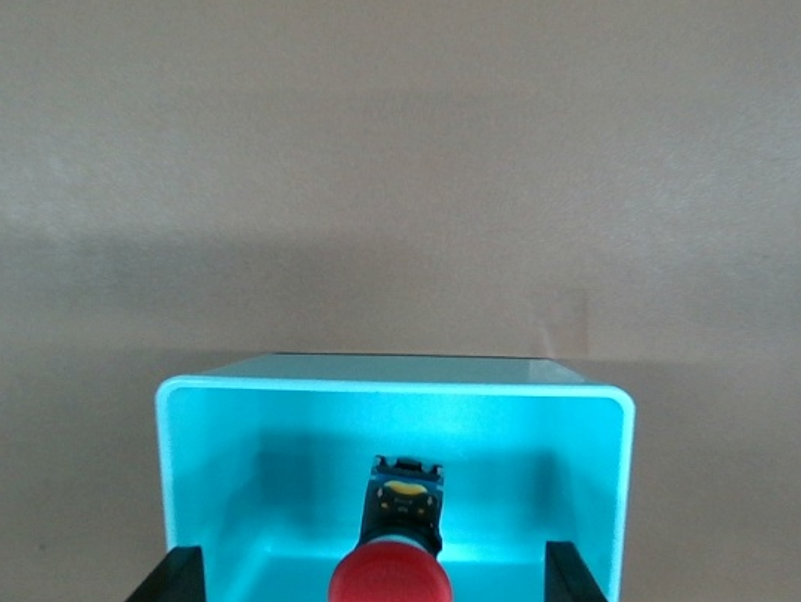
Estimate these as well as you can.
Operator: How far must the end effector move forward until its tips are level with the red button located at (390, 592)? Measure in metres.
Robot: Roughly 0.008 m.
